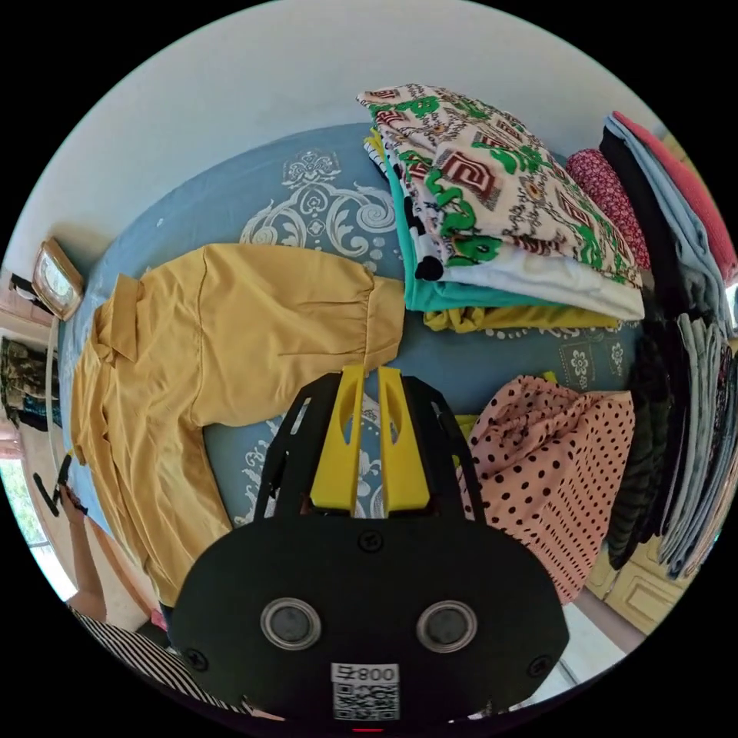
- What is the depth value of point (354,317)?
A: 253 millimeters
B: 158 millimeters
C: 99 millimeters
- A
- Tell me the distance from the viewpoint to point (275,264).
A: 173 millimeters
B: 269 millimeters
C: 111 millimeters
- B
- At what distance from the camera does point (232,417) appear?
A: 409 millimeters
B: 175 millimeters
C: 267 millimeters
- C
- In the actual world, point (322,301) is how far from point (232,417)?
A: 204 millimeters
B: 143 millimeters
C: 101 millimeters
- A
